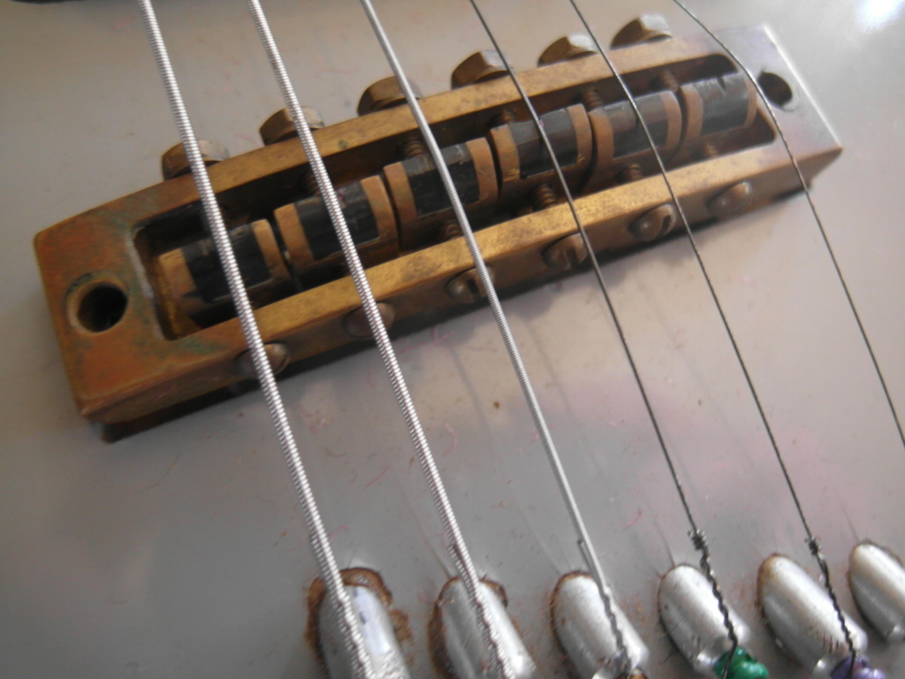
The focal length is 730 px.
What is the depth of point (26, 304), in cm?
7.3
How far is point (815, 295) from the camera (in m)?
0.086
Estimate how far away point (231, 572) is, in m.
0.068
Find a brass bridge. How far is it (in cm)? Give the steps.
Pixel: (405, 213)
Edges: (57, 322), (801, 87)
Size in the image = √((801 − 57)² + (322 − 87)²) = 780 px
True size ≈ 7.6 cm
Distance from the camera = focal length × true size / size in the image = 730 × 7.6 / 780 = 7.1 cm
